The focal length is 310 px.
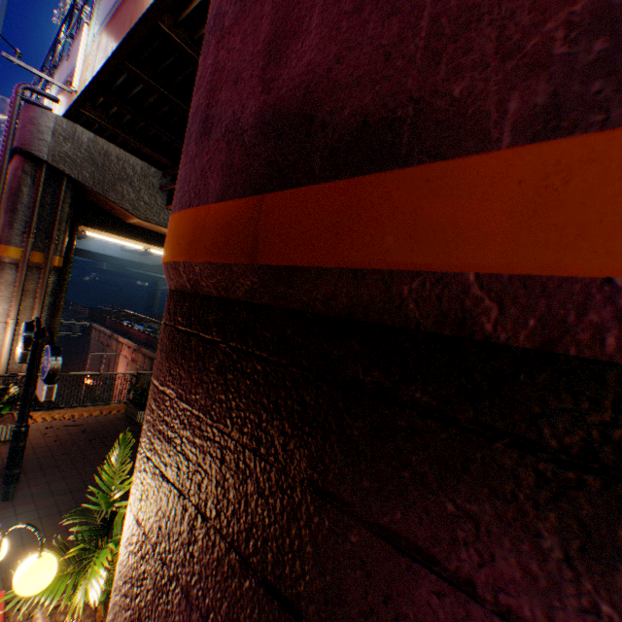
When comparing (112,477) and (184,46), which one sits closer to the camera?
(112,477)

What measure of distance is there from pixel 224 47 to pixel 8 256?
11.4m

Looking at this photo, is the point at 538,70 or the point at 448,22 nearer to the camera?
the point at 538,70

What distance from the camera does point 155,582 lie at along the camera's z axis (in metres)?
1.65

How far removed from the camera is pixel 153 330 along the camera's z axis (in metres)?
33.0

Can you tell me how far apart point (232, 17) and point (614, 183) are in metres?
2.12

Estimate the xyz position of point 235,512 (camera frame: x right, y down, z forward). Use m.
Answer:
(-0.32, 0.86, 1.32)

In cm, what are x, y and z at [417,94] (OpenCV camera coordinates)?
(33, -67, 96)

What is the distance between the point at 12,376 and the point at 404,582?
12571 millimetres

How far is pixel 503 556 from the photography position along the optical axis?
28.5 inches

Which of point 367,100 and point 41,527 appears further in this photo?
point 41,527

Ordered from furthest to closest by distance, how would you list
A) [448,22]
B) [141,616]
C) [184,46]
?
[184,46] > [141,616] > [448,22]

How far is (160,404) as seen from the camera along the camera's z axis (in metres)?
1.87

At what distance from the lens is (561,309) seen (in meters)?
0.69

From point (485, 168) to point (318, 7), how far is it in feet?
3.70

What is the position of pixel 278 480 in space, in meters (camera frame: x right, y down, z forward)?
(-0.13, 0.65, 1.19)

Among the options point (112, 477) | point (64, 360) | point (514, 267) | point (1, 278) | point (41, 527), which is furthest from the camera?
point (64, 360)

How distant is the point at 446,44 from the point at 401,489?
4.29 feet

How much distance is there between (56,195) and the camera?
32.8 ft

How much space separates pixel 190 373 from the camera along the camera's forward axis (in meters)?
1.70

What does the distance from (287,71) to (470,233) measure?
1.18 meters

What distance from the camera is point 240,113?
5.25ft

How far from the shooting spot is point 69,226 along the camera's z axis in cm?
1041
